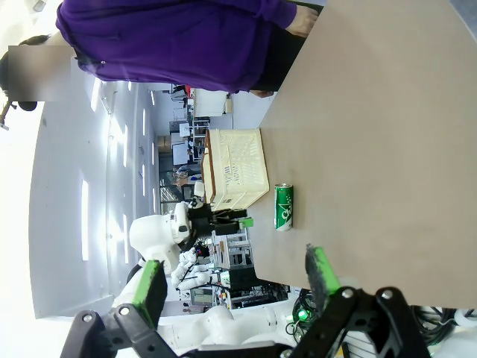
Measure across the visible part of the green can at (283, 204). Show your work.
Physical size ≈ 14.3 cm
Opposite edges: (283, 230), (284, 183)
Apparent size = √((284 − 283)² + (230 − 183)²) = 47 px
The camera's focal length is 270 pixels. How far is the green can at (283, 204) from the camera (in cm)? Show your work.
Distance from the camera = focal length × physical size ÷ apparent size = 270 × 14.3 ÷ 47 = 82.1 cm
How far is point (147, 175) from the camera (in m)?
5.09
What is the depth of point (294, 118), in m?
0.71
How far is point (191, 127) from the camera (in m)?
5.31
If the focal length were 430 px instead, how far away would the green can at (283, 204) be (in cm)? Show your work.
Distance from the camera = focal length × physical size ÷ apparent size = 430 × 14.3 ÷ 47 = 130.8 cm
